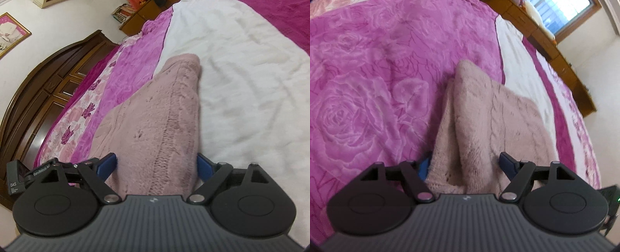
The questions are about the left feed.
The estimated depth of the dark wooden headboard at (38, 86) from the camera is 90 centimetres.
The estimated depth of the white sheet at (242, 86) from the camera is 15 centimetres.
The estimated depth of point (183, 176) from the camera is 10 centimetres.
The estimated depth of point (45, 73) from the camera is 97 centimetres.
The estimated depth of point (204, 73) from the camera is 21 centimetres.
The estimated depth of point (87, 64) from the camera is 124 centimetres.
